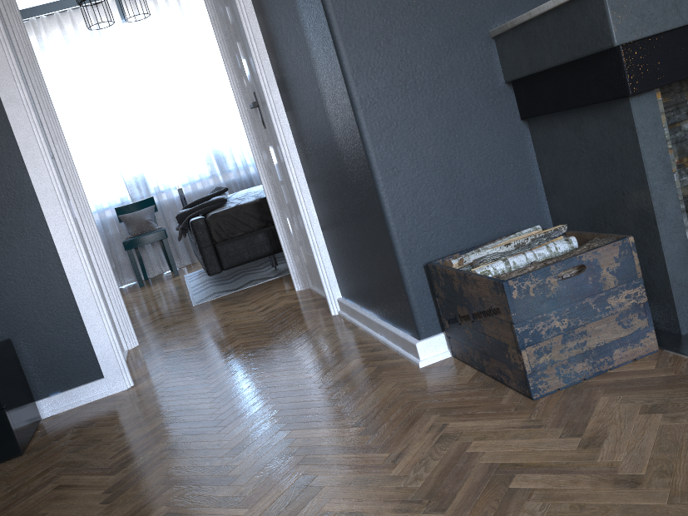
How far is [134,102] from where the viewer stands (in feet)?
24.7

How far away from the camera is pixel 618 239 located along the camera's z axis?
1.96 m

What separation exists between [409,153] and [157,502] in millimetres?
1286

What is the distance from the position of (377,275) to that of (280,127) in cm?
102

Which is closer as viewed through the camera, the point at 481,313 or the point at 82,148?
the point at 481,313

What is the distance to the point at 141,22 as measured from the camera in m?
7.49

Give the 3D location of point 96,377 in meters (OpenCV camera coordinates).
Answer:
(-1.11, 0.54, 3.29)

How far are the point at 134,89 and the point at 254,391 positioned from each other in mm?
5608

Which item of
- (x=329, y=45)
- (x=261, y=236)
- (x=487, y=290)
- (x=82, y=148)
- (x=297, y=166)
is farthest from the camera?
(x=82, y=148)

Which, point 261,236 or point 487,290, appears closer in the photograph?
point 487,290

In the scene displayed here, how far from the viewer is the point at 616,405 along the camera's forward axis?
68.3 inches

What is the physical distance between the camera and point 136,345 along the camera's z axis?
13.9 ft

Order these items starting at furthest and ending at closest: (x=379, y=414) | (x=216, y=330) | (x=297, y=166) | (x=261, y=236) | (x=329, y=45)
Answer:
(x=261, y=236), (x=216, y=330), (x=297, y=166), (x=329, y=45), (x=379, y=414)

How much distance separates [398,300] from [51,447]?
4.67 feet

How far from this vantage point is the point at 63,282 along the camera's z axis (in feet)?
10.6

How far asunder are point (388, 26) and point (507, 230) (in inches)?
30.2

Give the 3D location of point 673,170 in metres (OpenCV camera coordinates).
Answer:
(0.88, -0.23, 1.99)

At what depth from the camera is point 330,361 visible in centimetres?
278

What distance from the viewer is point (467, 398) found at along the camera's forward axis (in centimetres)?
204

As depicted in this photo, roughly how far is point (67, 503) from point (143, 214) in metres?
5.51

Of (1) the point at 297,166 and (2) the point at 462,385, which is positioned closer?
(2) the point at 462,385

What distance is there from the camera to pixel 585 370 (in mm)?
1916

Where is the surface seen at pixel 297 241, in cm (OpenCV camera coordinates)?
(-27, -9, 432)
